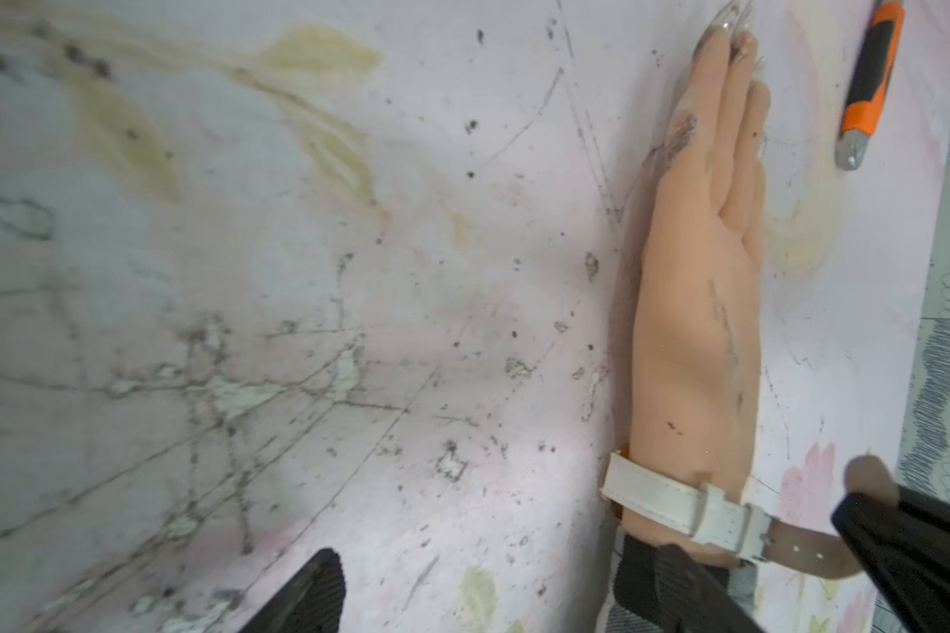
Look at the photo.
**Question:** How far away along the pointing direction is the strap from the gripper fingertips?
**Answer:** ~0.034 metres

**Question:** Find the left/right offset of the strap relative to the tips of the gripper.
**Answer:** right by 0.065 metres

